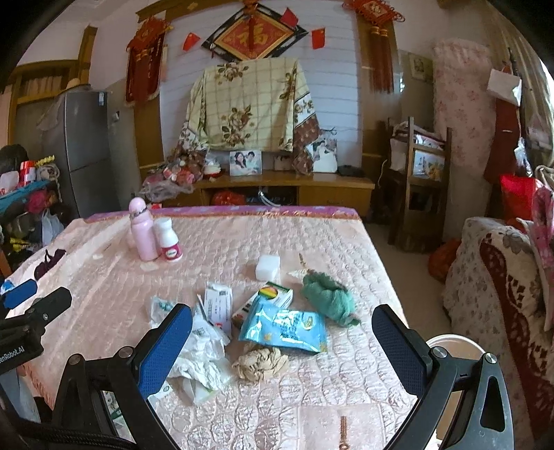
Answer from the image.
**Question:** brown paper ball visible?
**Answer:** yes

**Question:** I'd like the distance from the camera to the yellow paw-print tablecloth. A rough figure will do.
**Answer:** not in frame

**Question:** Locate a small colourful box and estimate the distance from the camera (inches).
**Answer:** column 273, row 294, 14 in

**Question:** Find the depth of the blue foil packet. A rough figure will do.
**Answer:** 11 in

**Question:** What distance is pixel column 197, row 360 from the camera at? A rough figure will do.
**Answer:** 9 in

**Question:** pixel column 319, row 365 vs pixel column 221, row 264, which is further away
**Answer:** pixel column 221, row 264

